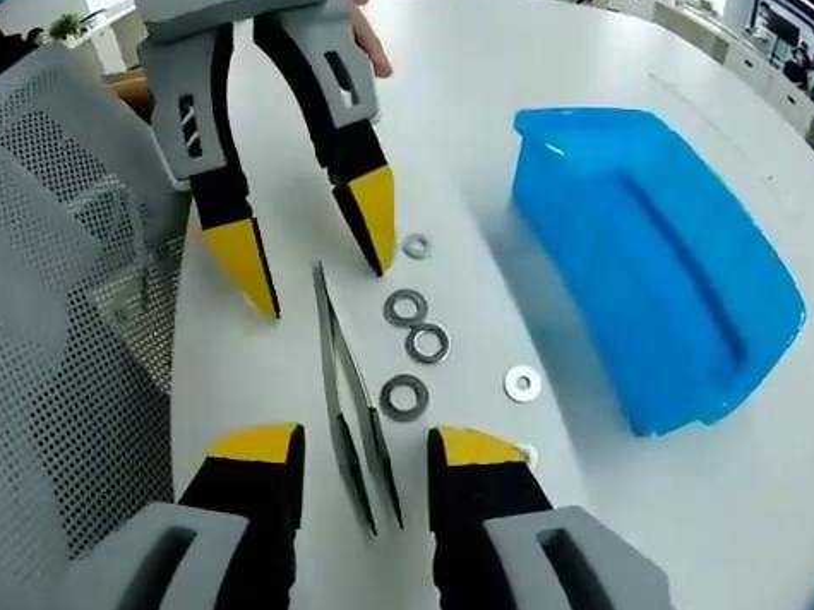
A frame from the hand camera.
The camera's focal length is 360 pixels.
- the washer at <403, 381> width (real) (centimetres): 1.9
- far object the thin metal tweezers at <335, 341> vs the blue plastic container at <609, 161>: blue plastic container
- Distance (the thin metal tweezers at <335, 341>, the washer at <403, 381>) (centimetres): 3.5
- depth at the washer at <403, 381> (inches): 5.5
